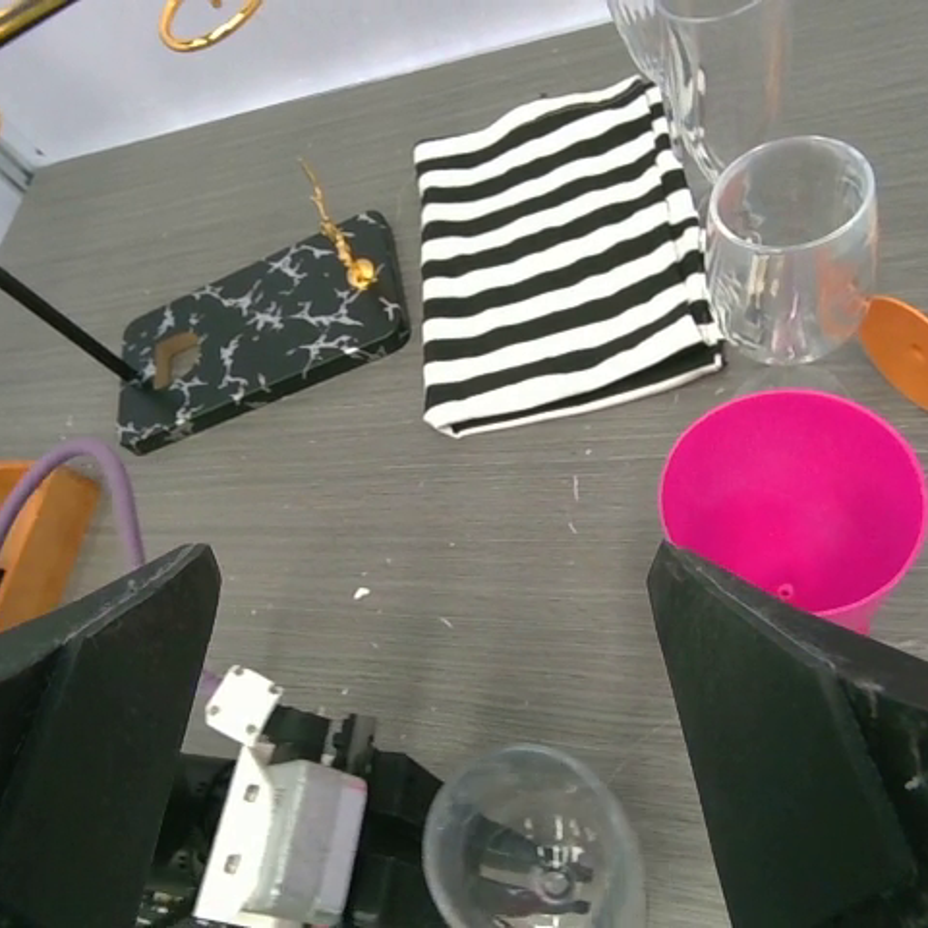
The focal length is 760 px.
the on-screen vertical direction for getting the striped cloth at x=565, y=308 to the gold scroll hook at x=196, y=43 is up
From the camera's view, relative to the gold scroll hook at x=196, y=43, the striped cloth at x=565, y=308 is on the right.
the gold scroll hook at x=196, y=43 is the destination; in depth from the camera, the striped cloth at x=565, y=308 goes closer
